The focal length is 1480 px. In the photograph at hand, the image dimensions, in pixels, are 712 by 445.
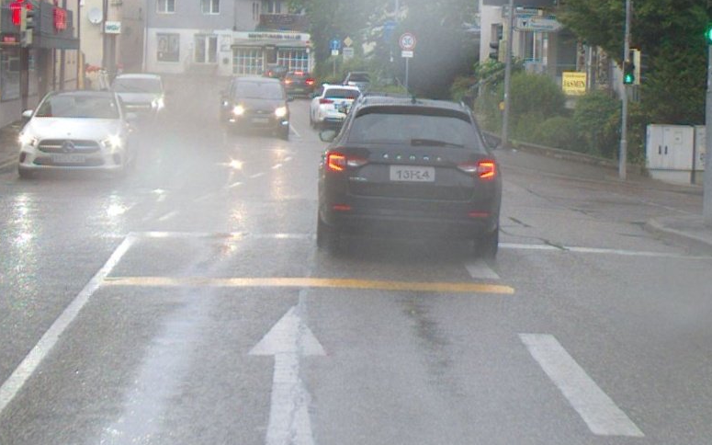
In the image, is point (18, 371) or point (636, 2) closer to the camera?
point (18, 371)

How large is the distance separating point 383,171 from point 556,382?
5413mm

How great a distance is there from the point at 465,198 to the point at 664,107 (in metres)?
26.1

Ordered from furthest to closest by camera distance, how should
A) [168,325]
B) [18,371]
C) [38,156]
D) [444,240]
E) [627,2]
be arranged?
1. [627,2]
2. [38,156]
3. [444,240]
4. [168,325]
5. [18,371]

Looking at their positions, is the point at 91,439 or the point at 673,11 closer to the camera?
the point at 91,439

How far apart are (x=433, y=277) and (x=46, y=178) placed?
1316 cm

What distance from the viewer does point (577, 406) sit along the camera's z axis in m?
7.51

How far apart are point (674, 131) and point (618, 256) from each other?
23577mm

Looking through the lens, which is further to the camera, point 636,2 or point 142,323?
point 636,2

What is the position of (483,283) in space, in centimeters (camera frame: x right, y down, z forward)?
(111, 50, 1286)

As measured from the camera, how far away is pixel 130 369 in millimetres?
8315

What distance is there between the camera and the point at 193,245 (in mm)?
14736

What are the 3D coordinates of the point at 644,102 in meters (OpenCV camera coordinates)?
(7.61, -3.01, 38.76)

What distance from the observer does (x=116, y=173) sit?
85.2ft

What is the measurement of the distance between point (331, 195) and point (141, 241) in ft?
8.42

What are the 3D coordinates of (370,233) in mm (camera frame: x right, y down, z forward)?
(136, 87, 13514)

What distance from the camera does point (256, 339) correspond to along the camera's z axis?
9316 millimetres

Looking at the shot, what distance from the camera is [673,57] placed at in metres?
38.3

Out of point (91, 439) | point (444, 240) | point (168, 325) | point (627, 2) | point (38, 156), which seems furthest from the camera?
point (627, 2)

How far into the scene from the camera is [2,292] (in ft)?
37.3

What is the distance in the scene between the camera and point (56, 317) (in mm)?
10080

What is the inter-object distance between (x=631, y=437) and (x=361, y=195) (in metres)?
6.60

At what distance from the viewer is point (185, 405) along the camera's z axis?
7.41m
